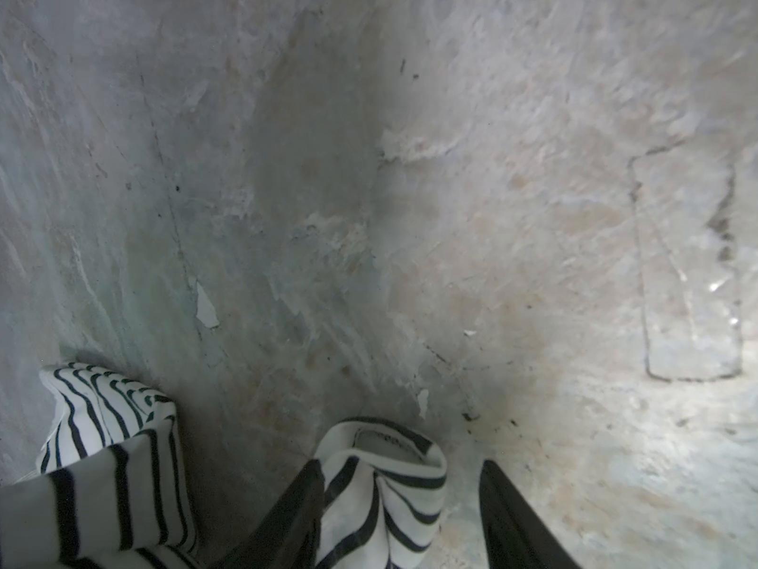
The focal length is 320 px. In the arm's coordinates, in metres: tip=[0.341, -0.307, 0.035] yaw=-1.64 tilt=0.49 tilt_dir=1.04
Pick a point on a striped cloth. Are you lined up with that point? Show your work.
Striped cloth: pixel (381, 493)
Where the gripper would land: (431, 419)
Error right in the image ≈ -0.011 m
Error up in the image ≈ -0.019 m
Image right, in the arm's axes = (cos(yaw), sin(yaw)) = (cos(-1.64), sin(-1.64)) = (-0.069, -0.998)
Image up, in the arm's axes = (-sin(yaw), cos(yaw)) = (0.998, -0.069)
Move = error right × image right + error up × image up = -0.011 × (-0.069, -0.998) + (-0.019) × (0.998, -0.069) = (-0.018, 0.012) m
Target = tip + move = (0.341, -0.307) + (-0.018, 0.012) = (0.323, -0.295) m
Distance to move = √((-0.018)² + 0.012²) = 0.022 m
Lined up (within 0.02 m)? 0.022 ≥ 0.02, so no
